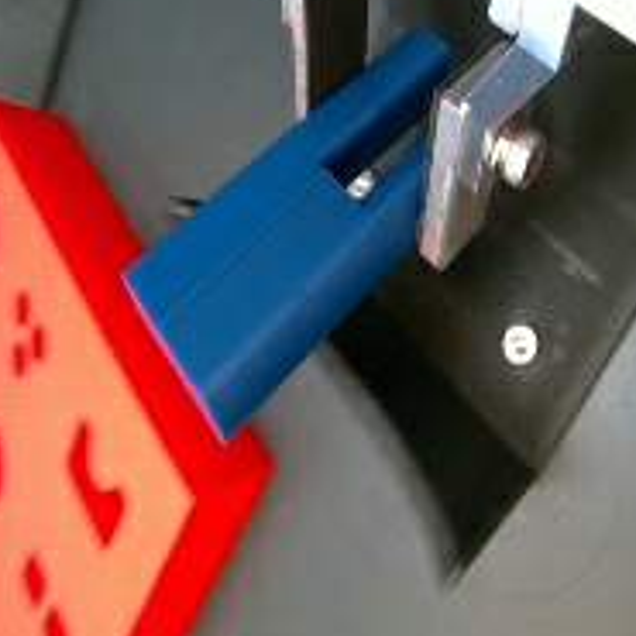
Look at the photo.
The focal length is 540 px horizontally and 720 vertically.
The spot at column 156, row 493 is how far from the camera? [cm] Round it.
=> 22 centimetres.
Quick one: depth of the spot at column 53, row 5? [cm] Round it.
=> 33 centimetres.
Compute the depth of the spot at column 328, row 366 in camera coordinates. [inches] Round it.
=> 6 inches.
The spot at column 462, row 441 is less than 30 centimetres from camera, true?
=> Yes.
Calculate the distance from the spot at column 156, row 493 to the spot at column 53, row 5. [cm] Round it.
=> 24 centimetres.
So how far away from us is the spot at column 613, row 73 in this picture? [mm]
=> 139 millimetres.
